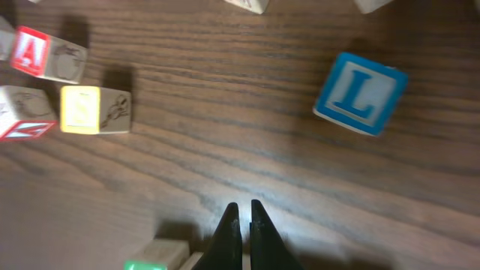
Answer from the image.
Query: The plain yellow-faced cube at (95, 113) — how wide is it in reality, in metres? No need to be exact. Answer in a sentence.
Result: The breadth of the plain yellow-faced cube at (95, 113) is about 0.03 metres.
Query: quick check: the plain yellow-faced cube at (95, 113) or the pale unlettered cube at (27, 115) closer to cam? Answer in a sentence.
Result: Out of the plain yellow-faced cube at (95, 113) and the pale unlettered cube at (27, 115), closest to the camera is the plain yellow-faced cube.
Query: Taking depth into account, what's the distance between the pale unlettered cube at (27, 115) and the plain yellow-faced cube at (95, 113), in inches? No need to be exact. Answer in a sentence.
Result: distance from the pale unlettered cube at (27, 115) to the plain yellow-faced cube at (95, 113) is roughly 3 inches
